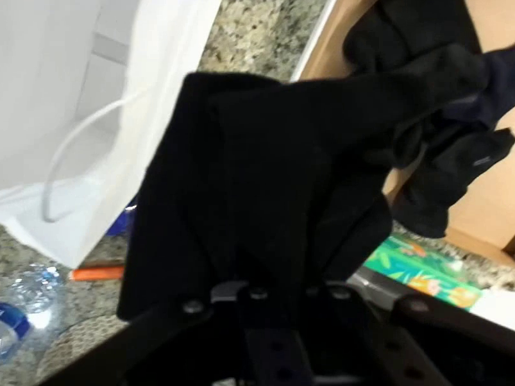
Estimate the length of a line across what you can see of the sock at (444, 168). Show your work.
True span ≈ 7.3 cm
Edge pixels: (426, 154), (467, 186)
Span in the image = √((467 - 426)² + (186 - 154)²) = 52 px
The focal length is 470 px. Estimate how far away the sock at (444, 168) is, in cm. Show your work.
Depth = focal length × true span / span in the image = 470 × 7.3 / 52 = 66.0 cm
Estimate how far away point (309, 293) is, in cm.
13.8
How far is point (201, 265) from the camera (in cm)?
15.3
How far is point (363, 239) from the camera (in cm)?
16.8
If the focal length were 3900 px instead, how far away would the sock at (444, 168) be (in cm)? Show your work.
Depth = focal length × true span / span in the image = 3900 × 7.3 / 52 = 547.5 cm
